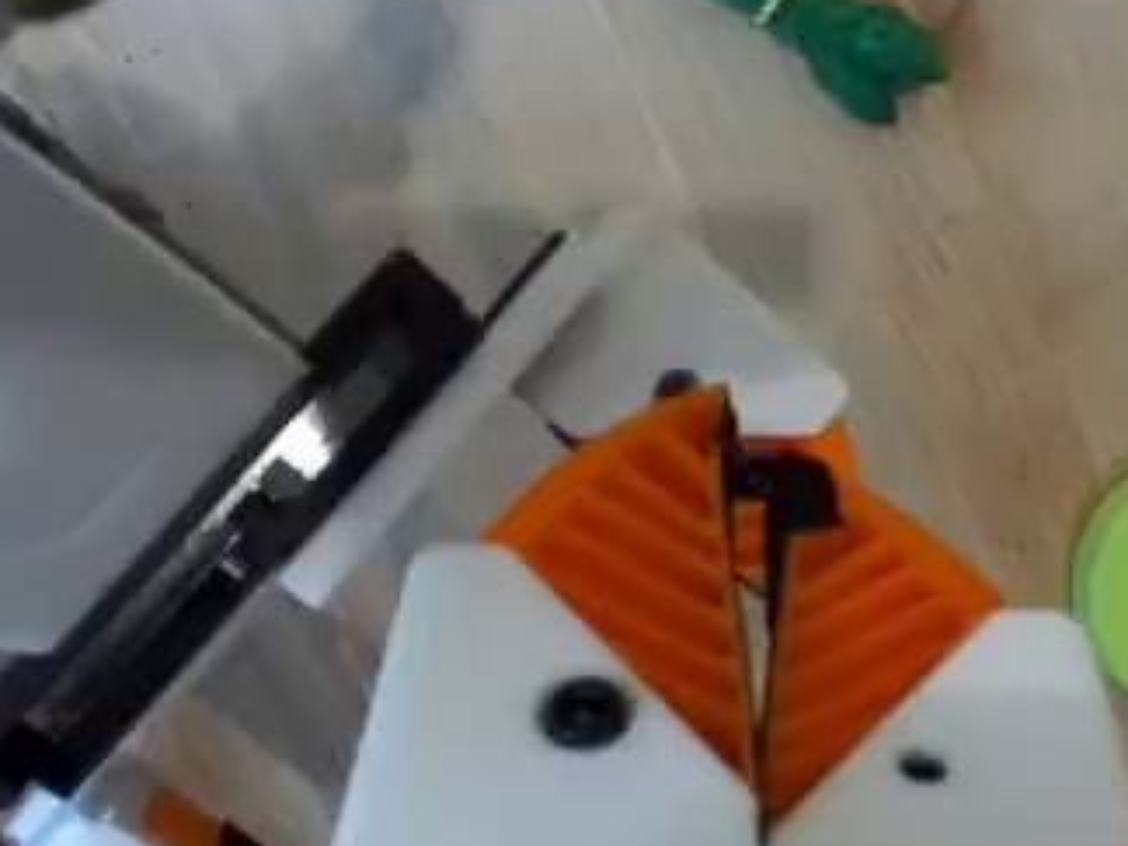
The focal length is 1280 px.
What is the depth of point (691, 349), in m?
0.226
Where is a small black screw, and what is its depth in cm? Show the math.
Pixel: (586, 718)
Edges: (541, 713), (631, 713)
Apparent size = 631 − 541 = 90 px
Physical size ≈ 1.0 cm
Depth = focal length × physical size / apparent size = 1280 × 1.0 / 90 = 14.2 cm
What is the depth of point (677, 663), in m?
0.157
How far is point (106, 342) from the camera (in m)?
0.157
